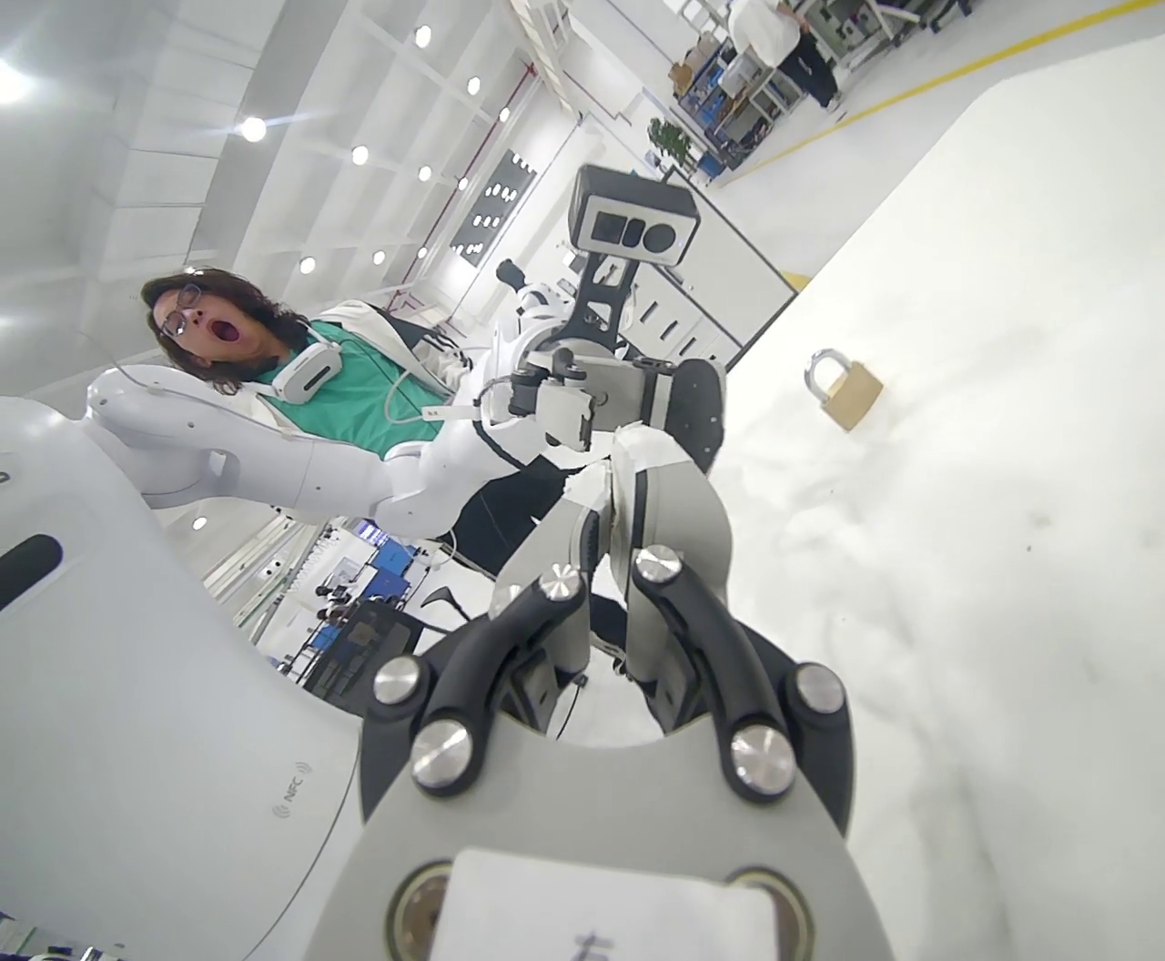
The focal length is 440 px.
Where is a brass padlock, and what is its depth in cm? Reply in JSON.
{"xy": [847, 401], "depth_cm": 33.7}
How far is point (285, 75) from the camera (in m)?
3.08
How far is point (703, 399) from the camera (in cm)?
23.6
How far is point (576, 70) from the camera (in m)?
5.67
